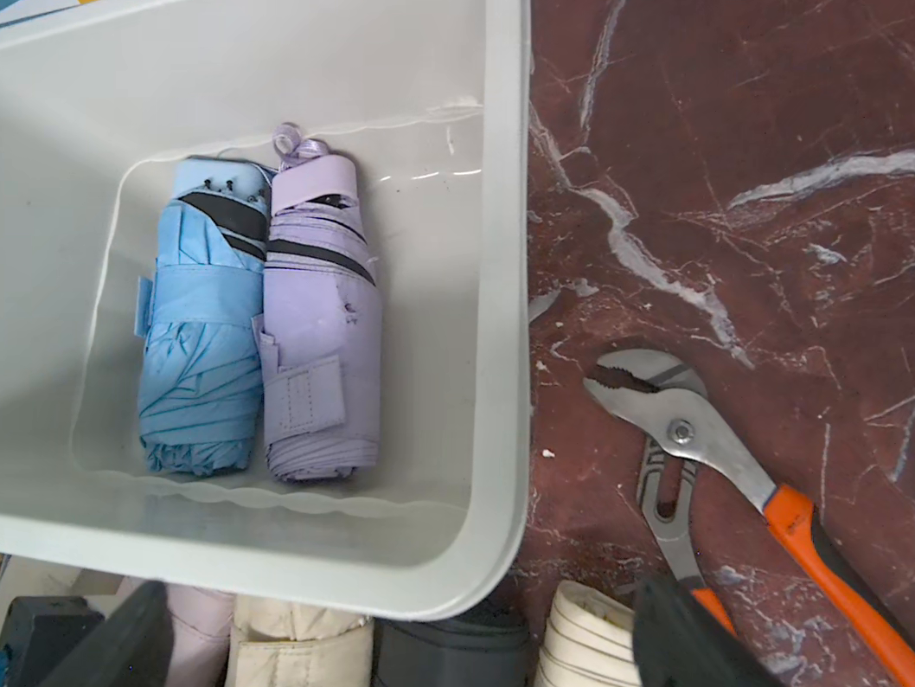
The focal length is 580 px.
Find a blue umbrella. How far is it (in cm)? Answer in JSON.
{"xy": [201, 324], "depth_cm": 31.4}
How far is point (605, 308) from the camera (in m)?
0.296
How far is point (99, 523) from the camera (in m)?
0.200
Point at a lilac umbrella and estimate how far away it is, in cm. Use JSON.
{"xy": [322, 324], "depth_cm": 29.5}
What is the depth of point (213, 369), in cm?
30.9
